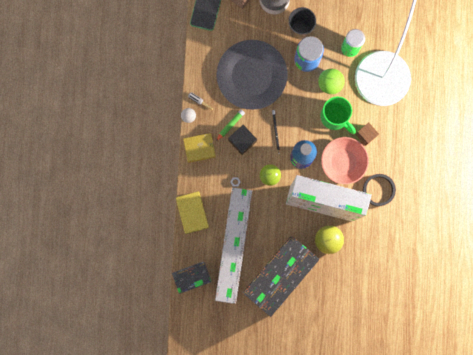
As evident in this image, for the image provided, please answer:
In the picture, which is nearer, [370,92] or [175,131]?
[370,92]

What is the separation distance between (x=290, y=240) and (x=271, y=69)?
511 millimetres

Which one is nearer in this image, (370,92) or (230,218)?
(230,218)

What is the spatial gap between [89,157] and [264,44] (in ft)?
3.44

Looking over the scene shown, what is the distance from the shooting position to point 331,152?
9.331ft

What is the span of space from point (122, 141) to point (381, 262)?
4.054 ft

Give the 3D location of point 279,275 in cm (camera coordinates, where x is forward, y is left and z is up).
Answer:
(272.5, -11.9, -27.0)

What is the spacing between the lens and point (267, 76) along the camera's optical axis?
2873mm

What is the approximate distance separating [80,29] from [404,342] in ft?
5.64

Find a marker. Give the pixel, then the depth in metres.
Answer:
[230, 124], 2.847 metres

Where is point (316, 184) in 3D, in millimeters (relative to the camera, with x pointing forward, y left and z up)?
(2548, -207, -18)

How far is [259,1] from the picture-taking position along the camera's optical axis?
9.508ft

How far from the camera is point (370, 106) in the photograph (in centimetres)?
286.8

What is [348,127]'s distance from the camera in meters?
2.83

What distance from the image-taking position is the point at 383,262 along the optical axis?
9.269ft

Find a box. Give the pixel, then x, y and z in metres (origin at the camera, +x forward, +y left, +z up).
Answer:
(233, 245), at (2.636, 0.007, -0.182)

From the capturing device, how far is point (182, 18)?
3.70 meters

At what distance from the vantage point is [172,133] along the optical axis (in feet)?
12.00

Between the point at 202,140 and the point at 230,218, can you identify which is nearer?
the point at 230,218
